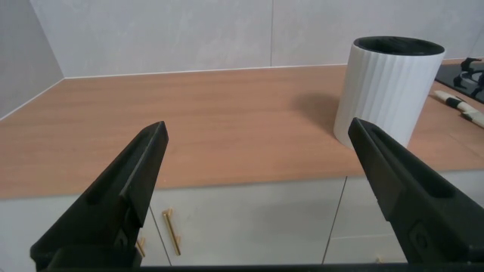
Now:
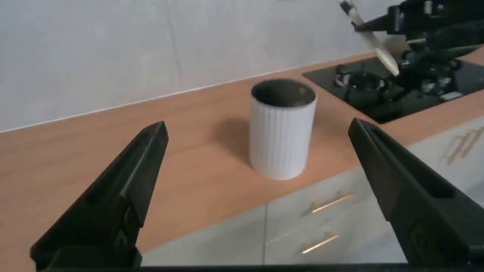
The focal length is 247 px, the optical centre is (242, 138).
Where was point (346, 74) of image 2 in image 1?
[477, 72]
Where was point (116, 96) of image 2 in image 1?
[209, 60]
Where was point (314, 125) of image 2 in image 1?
[423, 114]
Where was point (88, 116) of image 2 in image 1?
[181, 74]
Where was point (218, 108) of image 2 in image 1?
[306, 84]
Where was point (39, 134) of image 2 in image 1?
[140, 80]
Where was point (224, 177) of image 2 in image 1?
[301, 141]
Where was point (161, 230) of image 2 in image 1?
[222, 171]
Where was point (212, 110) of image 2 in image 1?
[298, 84]
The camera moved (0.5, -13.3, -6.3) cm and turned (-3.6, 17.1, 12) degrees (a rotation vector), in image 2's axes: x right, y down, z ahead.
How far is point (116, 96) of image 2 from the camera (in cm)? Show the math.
Same point in image 1: (209, 60)
Lens distortion: small
Without the rotation = (209, 60) rotated by (3.6, -17.1, -12) degrees = (107, 52)
Shift in y = 52 - 96 = -44 px
Pixels from centre = 52 - 138 = -86 px
Depth = (focal length * move down - pixels from centre * move ahead) / shift = (247 * (-13.3) - (-86) * (-6.3)) / (-44) = (-3285.1 - 541.8) / (-44) = -3826.9 / (-44) = 87.0 cm
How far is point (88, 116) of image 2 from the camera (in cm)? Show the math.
Same point in image 1: (181, 74)
Lens distortion: small
Without the rotation = (181, 74) rotated by (3.6, -17.1, -12) degrees = (75, 72)
Shift in y = 72 - 116 = -44 px
Pixels from centre = 72 - 138 = -66 px
Depth = (focal length * move down - pixels from centre * move ahead) / shift = (247 * (-13.3) - (-66) * (-6.3)) / (-44) = (-3285.1 - 415.8) / (-44) = -3700.9 / (-44) = 84.1 cm
